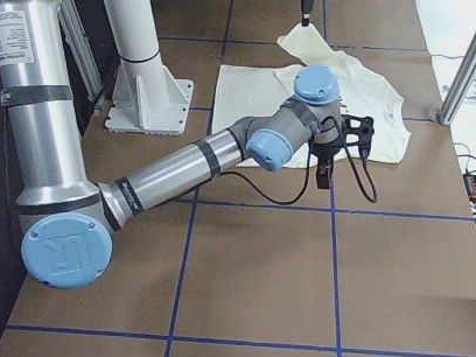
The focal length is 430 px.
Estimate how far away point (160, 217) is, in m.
1.218
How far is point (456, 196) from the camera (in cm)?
126.4
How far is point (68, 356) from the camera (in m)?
0.994
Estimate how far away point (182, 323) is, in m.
1.038
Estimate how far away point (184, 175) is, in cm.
79.7
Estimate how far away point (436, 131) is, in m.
1.412
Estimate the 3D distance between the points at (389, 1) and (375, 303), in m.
1.442
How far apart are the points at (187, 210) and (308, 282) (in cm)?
40.1
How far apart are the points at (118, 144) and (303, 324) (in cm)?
82.1
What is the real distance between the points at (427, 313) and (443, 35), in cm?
142.2
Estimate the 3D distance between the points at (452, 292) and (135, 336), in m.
0.789
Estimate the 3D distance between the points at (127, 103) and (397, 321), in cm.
108.5
